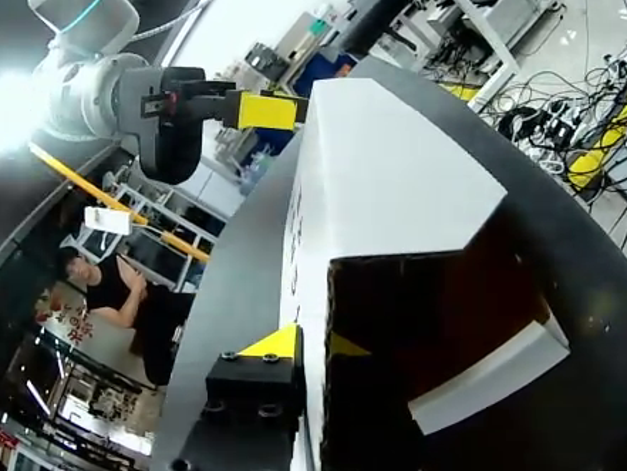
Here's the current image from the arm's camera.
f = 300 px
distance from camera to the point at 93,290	1570mm.
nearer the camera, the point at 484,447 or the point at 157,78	The point at 484,447.
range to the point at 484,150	165mm.
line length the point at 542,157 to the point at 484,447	1138mm.
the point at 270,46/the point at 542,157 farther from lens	The point at 270,46.
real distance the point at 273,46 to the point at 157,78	4705mm.
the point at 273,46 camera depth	3967mm.
